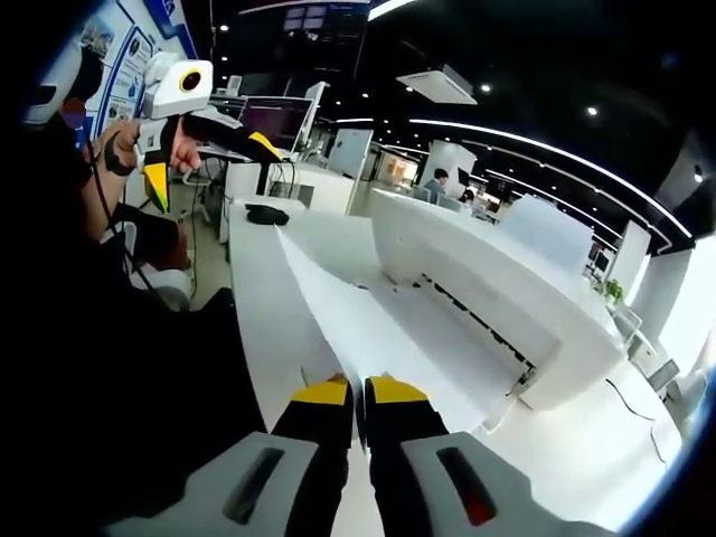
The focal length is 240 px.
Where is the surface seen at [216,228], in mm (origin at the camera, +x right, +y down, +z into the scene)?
(-1459, -433, 2076)

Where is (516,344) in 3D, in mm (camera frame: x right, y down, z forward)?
(213, 99, 256)

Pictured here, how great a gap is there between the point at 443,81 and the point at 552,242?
3209 millimetres

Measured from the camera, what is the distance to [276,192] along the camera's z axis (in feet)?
6.191

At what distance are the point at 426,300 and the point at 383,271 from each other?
0.112 meters

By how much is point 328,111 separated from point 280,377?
6.521 m

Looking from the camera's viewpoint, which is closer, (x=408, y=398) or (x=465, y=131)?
(x=408, y=398)

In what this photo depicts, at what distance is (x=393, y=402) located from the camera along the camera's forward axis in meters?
0.086

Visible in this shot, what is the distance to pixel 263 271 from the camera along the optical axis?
327 mm

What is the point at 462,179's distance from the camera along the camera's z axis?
413.6cm

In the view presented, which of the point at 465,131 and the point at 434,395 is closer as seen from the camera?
the point at 434,395

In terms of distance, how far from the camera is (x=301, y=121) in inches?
28.39

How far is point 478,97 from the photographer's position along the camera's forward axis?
8.609 ft

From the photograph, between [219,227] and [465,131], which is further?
[465,131]

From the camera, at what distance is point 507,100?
7.352 feet

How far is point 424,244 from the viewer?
303 millimetres

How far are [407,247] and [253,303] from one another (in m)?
0.230

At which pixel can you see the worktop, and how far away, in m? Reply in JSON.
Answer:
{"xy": [263, 302], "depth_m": 0.267}
